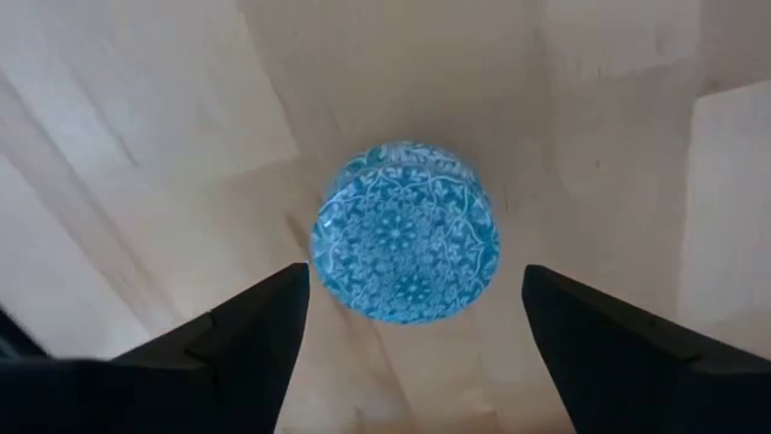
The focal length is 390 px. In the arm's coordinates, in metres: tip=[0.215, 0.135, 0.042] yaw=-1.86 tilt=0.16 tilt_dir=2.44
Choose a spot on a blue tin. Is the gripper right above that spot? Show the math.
Blue tin: pixel (406, 233)
Spot straight below the gripper: (421, 259)
Error right in the image ≈ -0.005 m
Error up in the image ≈ 0.009 m
Image right, in the arm's axes = (cos(yaw), sin(yaw)) = (cos(-1.86), sin(-1.86)) = (-0.285, -0.958)
Image up, in the arm's axes = (-sin(yaw), cos(yaw)) = (0.958, -0.285)
Move = error right * image right + error up * image up = -0.005 * (-0.285, -0.958) + 0.009 * (0.958, -0.285) = (0.010, 0.002) m
New position = tip + move = (0.215, 0.135) + (0.010, 0.002) = (0.225, 0.137) m
Distance to move = sqrt(0.010^2 + 0.002^2) = 0.010 m
Lined up (within 0.02 m)? 0.010 < 0.02, so yes
